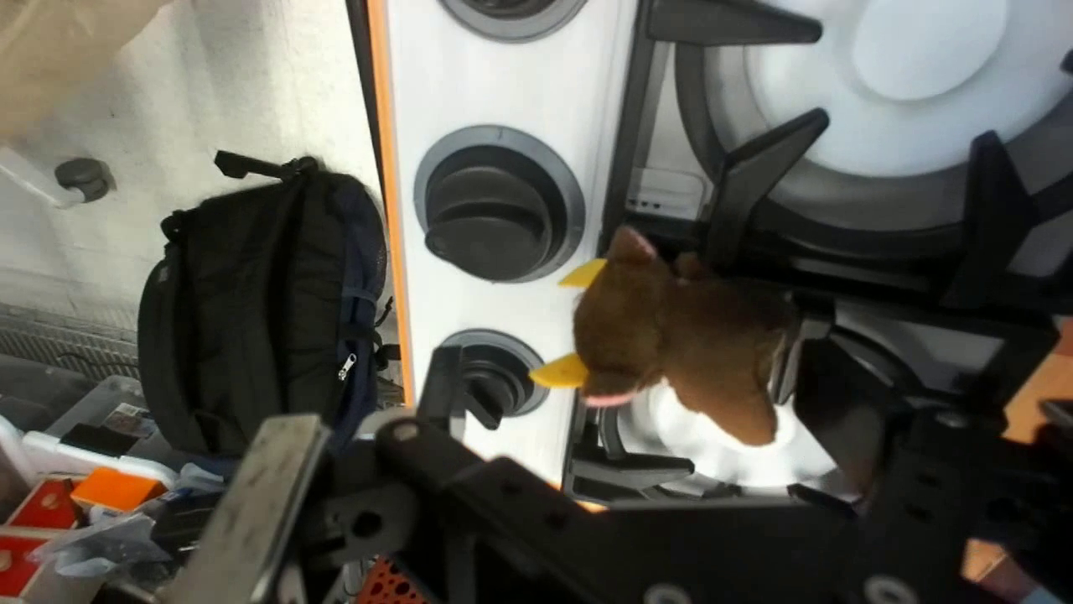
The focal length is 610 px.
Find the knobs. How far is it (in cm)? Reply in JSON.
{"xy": [495, 217], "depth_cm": 18.1}
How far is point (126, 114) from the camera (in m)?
0.880
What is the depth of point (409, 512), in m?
0.099
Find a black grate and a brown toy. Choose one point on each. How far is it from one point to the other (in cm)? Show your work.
Black grate: pixel (760, 174), depth ~ 15.9 cm
Brown toy: pixel (712, 344), depth ~ 15.9 cm
Difference across the image ~ 4.6 cm
Depth difference = 15.9 - 15.9 = 0.0 cm
Distance = sqrt(difference across the image**2 + depth difference**2) = sqrt(4.6**2 + 0.0**2) = 4.6 cm
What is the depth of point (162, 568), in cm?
85.7
